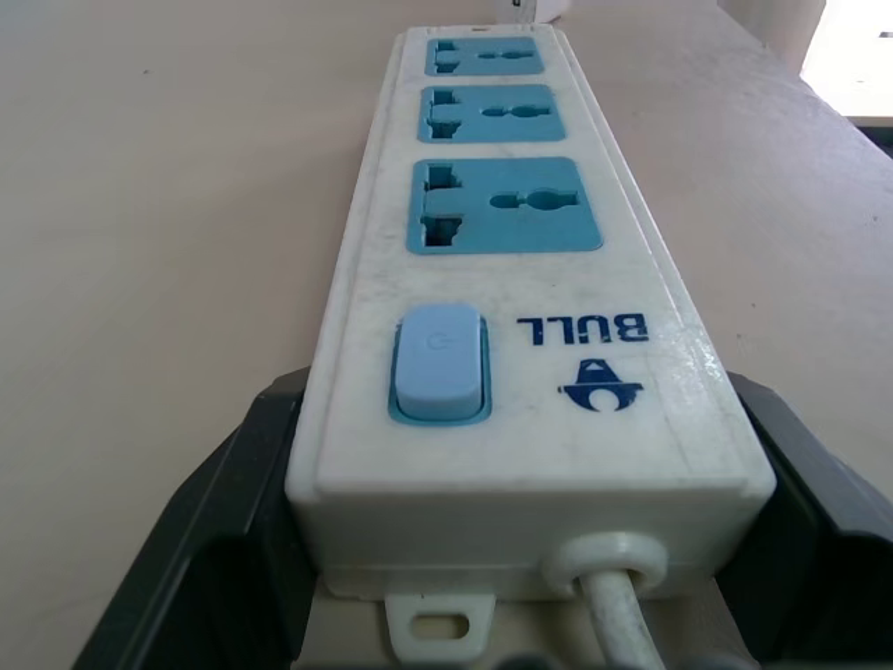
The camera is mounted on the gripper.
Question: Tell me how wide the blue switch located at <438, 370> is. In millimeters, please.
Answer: Roughly 11 mm

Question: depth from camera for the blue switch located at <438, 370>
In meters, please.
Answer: Roughly 0.070 m

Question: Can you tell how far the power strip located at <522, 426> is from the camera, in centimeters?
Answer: Roughly 6.7 cm

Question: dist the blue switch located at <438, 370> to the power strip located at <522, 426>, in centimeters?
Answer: Roughly 1.2 cm

